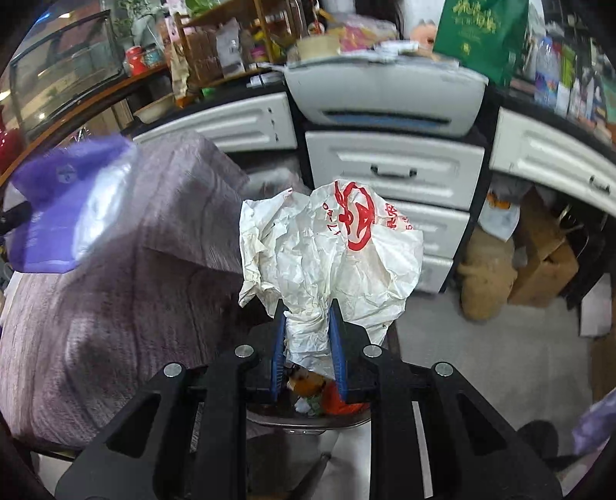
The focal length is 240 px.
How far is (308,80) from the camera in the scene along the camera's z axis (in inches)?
15.66

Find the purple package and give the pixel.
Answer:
(66, 200)

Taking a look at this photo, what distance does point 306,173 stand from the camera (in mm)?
635

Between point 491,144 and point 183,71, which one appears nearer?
point 491,144

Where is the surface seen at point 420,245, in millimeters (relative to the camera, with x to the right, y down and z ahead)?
(71, -3, 139)

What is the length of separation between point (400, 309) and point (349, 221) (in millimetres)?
62

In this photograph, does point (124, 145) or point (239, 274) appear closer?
point (124, 145)

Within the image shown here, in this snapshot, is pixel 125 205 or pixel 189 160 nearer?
pixel 125 205

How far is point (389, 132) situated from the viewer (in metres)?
0.46

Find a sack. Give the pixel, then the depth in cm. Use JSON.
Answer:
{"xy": [512, 262], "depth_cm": 60.6}

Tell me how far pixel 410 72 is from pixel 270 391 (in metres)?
0.47

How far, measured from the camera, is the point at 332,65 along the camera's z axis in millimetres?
353

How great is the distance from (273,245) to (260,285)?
0.03 metres

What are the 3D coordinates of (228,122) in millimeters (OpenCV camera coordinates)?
(-226, -353, 567)

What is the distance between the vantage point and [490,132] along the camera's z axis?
360 mm

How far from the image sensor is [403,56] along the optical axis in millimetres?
325

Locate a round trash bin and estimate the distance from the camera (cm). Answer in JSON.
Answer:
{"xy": [308, 419], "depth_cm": 19.5}

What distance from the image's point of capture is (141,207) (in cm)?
20.8

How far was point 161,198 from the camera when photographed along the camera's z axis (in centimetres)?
20.7

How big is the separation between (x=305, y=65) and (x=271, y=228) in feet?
1.41
